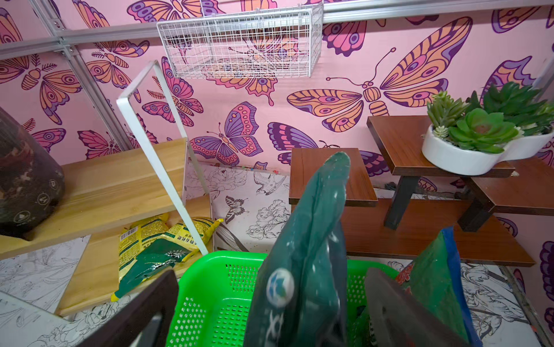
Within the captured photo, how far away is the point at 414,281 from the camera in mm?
183

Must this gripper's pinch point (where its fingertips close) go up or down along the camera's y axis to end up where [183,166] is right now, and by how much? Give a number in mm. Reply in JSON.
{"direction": "up", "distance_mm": 57}

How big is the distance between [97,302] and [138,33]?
0.59m

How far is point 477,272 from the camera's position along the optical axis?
0.38 meters

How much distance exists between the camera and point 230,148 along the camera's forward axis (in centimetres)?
69.1

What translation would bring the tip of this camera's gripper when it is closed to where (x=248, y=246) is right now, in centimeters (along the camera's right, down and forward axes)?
(-5.7, 11.9, 37.1)

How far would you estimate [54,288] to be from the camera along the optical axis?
428 mm

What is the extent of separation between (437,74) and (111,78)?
92.4cm

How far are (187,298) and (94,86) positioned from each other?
0.76m

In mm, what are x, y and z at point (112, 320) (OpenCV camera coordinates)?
(-53, 47, 65)

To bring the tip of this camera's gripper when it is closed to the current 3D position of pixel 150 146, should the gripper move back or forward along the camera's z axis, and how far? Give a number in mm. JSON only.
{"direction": "forward", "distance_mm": 138}

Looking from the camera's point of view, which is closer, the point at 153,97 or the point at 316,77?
the point at 316,77

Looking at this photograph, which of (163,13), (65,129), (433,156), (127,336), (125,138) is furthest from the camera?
(125,138)

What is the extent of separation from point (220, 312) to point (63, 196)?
1.093 ft

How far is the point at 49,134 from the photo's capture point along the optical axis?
59.2 cm

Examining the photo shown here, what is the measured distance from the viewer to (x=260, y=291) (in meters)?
0.11

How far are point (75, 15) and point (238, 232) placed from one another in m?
0.73

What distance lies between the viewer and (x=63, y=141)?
627 millimetres

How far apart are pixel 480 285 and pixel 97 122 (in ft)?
3.77

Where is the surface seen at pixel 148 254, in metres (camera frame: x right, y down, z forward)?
(-0.235, 0.149, 0.369)

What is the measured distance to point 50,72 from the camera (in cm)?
57.8

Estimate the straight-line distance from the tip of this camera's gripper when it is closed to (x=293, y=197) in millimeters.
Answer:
251

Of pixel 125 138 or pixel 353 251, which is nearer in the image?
pixel 353 251

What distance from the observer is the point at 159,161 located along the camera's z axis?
0.25m

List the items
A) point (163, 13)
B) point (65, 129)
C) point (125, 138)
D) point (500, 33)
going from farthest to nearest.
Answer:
point (125, 138)
point (65, 129)
point (163, 13)
point (500, 33)

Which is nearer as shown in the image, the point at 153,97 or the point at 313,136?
the point at 313,136

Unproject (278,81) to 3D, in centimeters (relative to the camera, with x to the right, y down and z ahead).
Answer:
(1.7, -21.7, 51.5)
